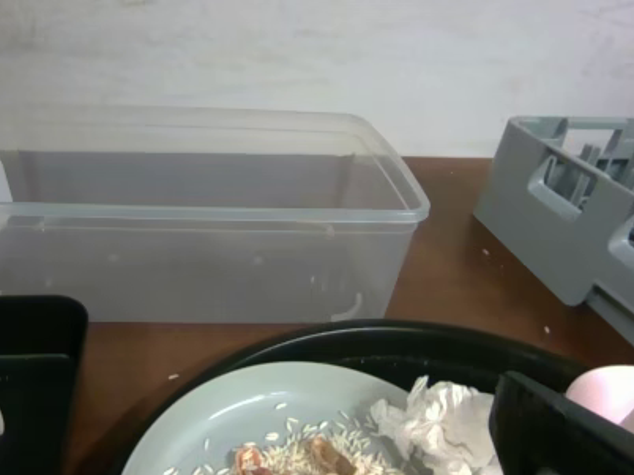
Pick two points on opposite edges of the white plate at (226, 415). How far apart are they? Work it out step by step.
True size: about 14.5 cm
Edge pixels: (124, 468), (371, 376)
Apparent size = sqrt((371 - 124)^2 + (468 - 376)^2) = 264 px
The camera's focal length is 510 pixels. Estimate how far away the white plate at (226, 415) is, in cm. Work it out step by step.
Distance from the camera = focal length * true size / apparent size = 510 * 14.5 / 264 = 28.0 cm
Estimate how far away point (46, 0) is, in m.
0.51
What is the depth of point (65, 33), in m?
0.52
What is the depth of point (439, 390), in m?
0.26
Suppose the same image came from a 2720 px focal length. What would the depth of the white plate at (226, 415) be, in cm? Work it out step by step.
Distance from the camera = focal length * true size / apparent size = 2720 * 14.5 / 264 = 149.4 cm
